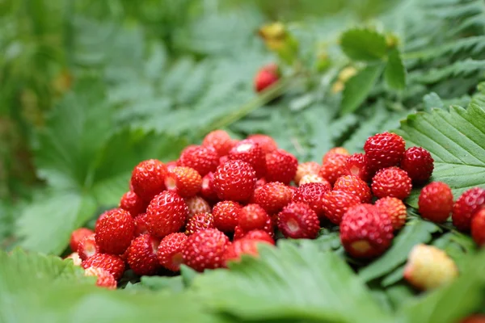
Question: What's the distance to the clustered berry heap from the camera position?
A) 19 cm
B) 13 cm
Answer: A

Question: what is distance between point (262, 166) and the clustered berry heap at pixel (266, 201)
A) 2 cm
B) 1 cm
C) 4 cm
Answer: A

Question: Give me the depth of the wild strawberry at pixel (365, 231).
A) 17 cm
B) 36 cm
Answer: A

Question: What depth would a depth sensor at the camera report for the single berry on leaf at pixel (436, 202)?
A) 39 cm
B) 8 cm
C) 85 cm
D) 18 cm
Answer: D

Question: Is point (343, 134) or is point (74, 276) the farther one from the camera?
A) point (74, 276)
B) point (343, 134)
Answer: B

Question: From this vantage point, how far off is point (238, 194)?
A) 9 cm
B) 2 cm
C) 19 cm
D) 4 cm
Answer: C

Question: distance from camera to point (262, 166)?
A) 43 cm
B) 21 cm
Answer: B

